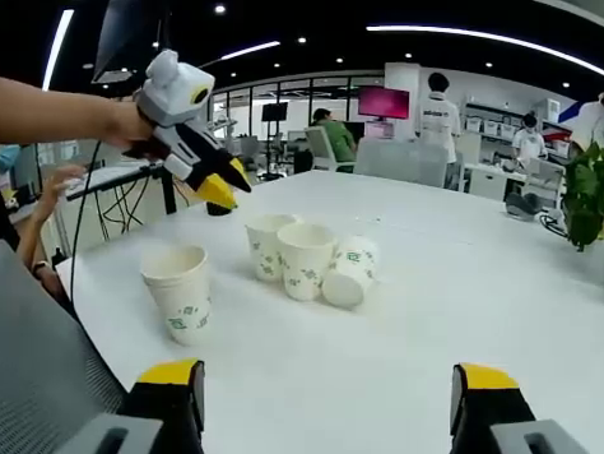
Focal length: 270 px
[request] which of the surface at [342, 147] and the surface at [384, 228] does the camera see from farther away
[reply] surface at [342, 147]
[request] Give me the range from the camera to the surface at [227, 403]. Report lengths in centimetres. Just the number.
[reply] 19.5
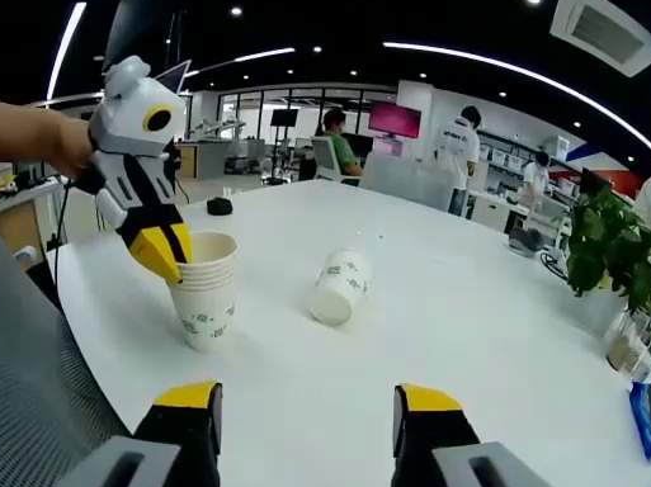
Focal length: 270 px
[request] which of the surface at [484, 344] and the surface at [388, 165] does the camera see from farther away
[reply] surface at [388, 165]
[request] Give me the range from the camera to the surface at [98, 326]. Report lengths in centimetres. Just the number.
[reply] 22.5
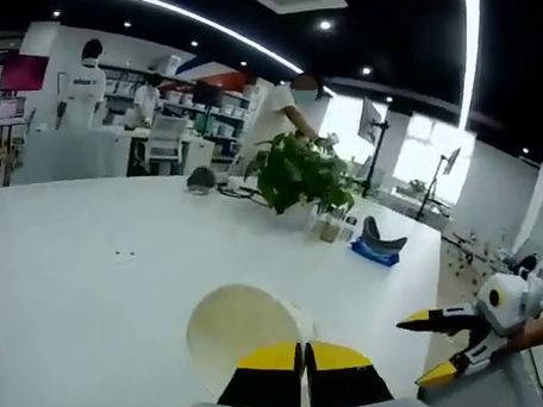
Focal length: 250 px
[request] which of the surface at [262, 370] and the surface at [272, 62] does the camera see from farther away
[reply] surface at [272, 62]
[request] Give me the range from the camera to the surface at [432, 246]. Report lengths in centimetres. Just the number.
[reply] 115.2
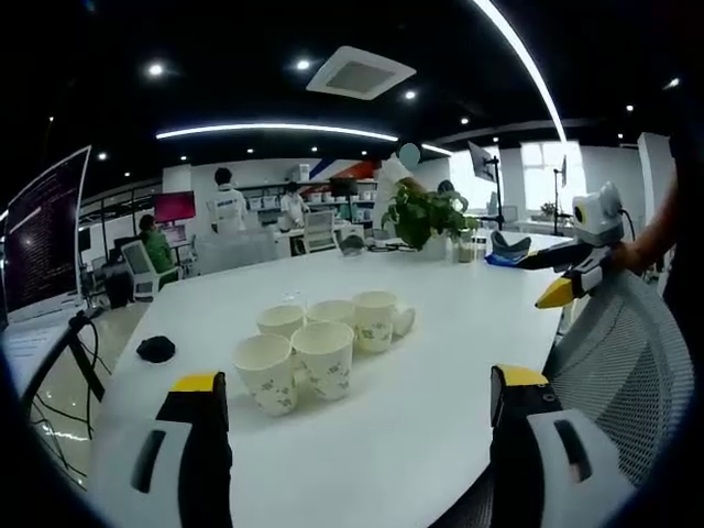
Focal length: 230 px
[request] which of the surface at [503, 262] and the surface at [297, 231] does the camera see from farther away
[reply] surface at [297, 231]
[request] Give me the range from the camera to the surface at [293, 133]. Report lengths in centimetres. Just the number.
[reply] 435.2
